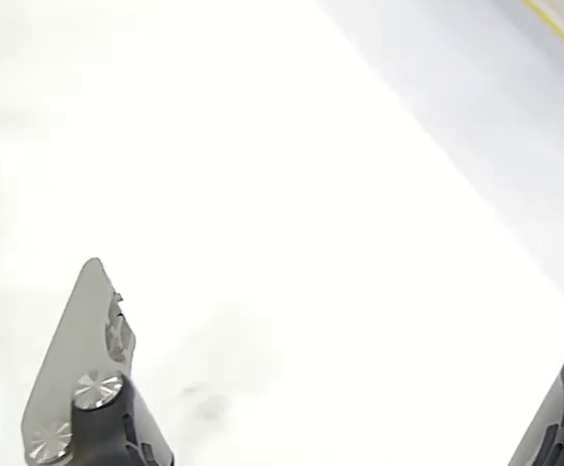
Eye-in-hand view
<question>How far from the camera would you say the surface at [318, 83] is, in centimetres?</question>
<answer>~46.2 cm</answer>
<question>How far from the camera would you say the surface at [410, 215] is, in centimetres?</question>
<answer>~40.6 cm</answer>
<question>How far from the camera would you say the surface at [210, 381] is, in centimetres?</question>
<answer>~29.5 cm</answer>
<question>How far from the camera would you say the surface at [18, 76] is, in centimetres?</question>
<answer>~37.1 cm</answer>
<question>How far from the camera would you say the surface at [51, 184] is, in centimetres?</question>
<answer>~33.5 cm</answer>
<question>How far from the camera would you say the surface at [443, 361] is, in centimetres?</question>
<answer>~33.9 cm</answer>
